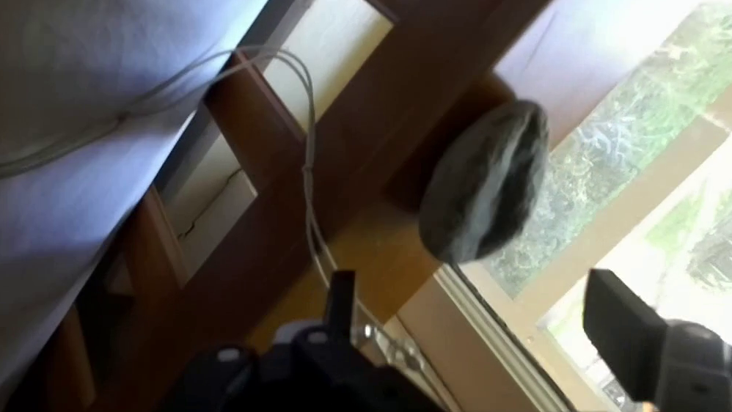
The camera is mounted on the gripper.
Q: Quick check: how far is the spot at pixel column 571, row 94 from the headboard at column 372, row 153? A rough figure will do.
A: About 73 millimetres
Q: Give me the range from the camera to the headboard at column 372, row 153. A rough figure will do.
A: About 181 millimetres
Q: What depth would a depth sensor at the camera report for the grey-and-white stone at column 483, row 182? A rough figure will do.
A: About 137 millimetres
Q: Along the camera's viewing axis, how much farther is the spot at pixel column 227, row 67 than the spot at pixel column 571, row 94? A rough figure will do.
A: About 93 millimetres
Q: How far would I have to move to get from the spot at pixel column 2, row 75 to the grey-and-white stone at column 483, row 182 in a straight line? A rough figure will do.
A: About 175 millimetres
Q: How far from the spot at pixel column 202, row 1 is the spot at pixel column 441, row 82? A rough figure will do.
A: About 120 millimetres
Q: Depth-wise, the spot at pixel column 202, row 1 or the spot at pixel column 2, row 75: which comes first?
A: The spot at pixel column 2, row 75
